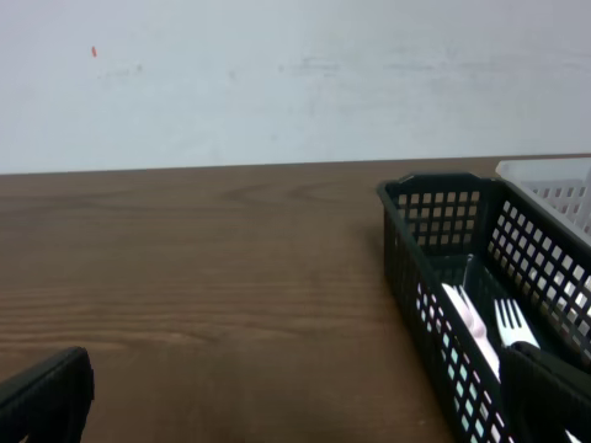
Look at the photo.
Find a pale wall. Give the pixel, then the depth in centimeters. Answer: [278, 74], 55.0 centimetres
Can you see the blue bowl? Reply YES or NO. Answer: NO
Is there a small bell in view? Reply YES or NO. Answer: NO
